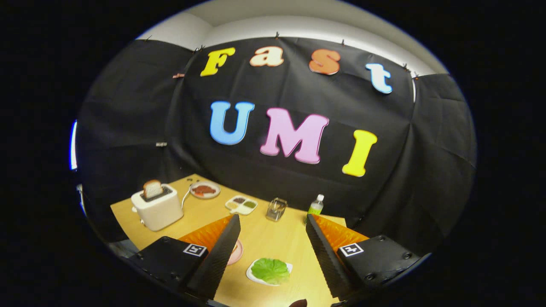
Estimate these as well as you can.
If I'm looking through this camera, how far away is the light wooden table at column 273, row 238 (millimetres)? 516
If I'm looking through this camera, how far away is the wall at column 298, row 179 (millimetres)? 812
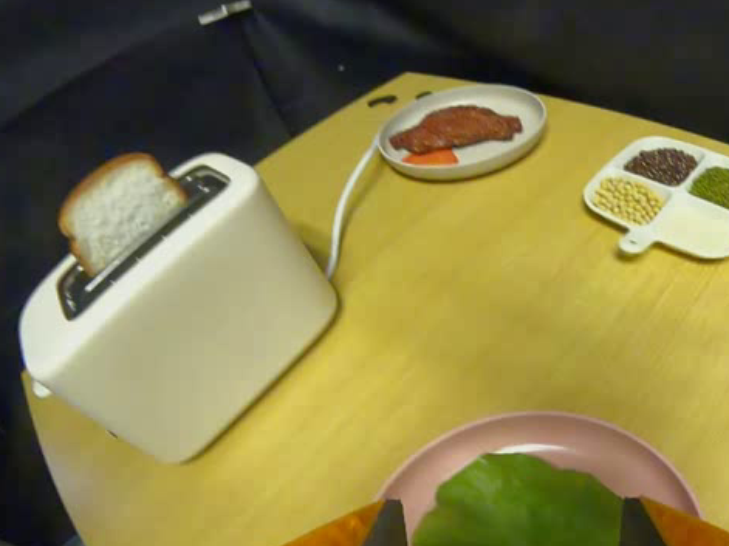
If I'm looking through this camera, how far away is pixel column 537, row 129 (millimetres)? 530
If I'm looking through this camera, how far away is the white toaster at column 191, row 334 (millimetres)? 358
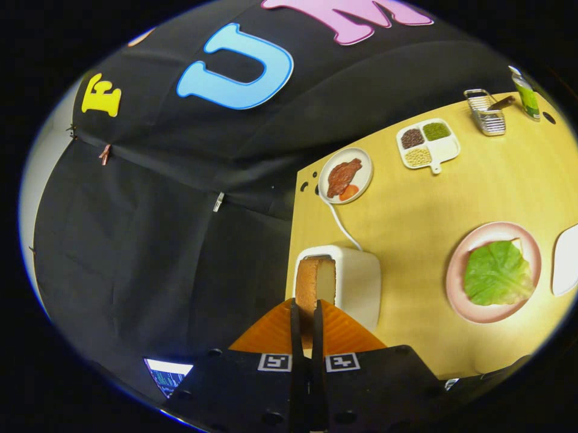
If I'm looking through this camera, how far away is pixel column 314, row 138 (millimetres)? 662
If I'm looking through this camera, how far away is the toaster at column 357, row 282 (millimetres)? 319
